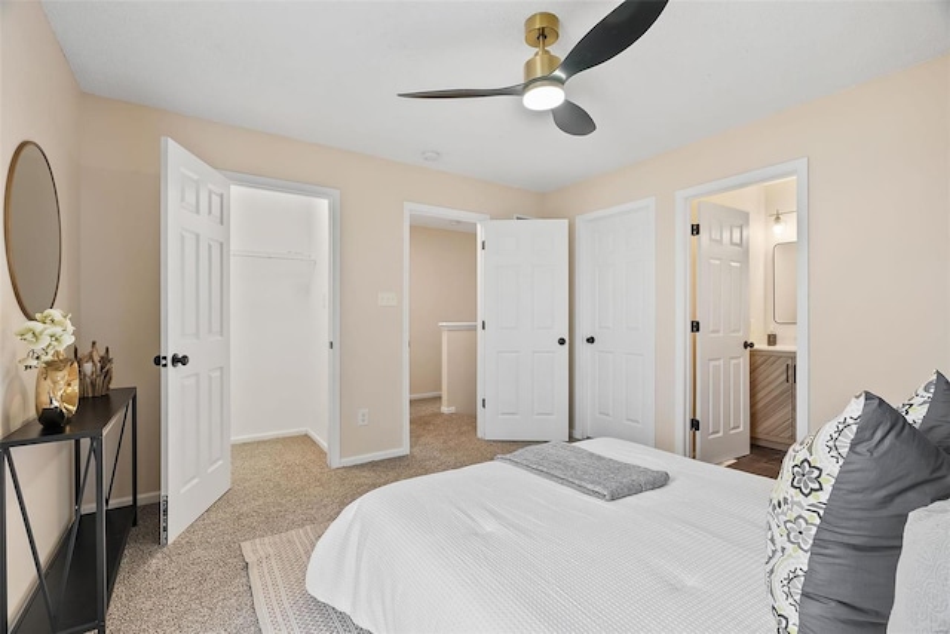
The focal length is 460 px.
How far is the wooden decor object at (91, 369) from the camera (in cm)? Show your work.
Edges: (93, 340), (93, 397)
Actual size ≈ 27.2 cm
Apparent size = 397 - 340 = 57 px
Depth = focal length * actual size / apparent size = 460 * 27.2 / 57 = 219.5 cm
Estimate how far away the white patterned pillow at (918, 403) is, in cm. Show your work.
Edges: (939, 372), (899, 412)
Actual size ≈ 12.3 cm
Apparent size = sqrt((939 - 899)^2 + (412 - 372)^2) = 57 px
Depth = focal length * actual size / apparent size = 460 * 12.3 / 57 = 99.3 cm
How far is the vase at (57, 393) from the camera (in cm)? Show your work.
Edges: (57, 357), (57, 431)
Actual size ≈ 26.9 cm
Apparent size = 431 - 357 = 74 px
Depth = focal length * actual size / apparent size = 460 * 26.9 / 74 = 167.2 cm
